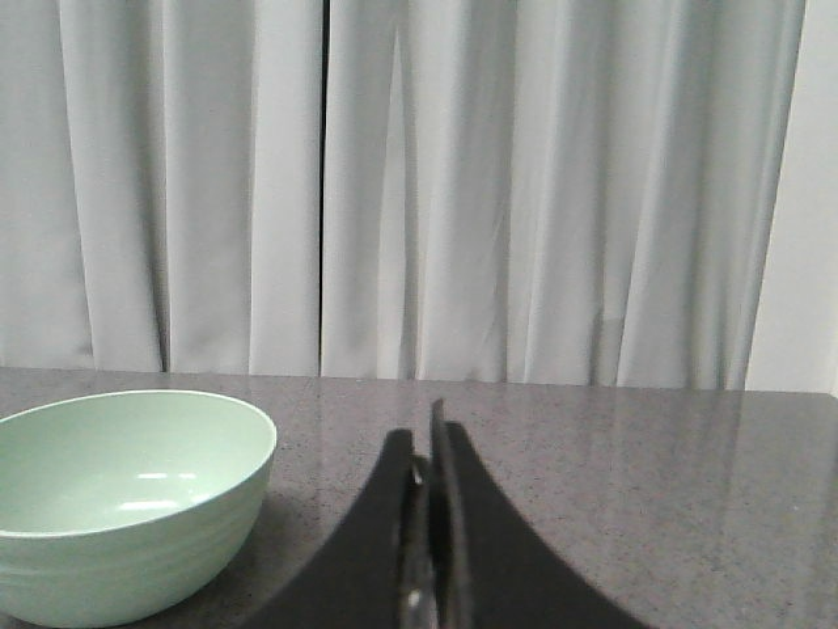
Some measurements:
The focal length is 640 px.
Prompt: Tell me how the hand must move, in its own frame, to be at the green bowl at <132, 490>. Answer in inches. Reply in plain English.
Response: 8.5 in left, 9.2 in down and 12.1 in forward from the fingertips.

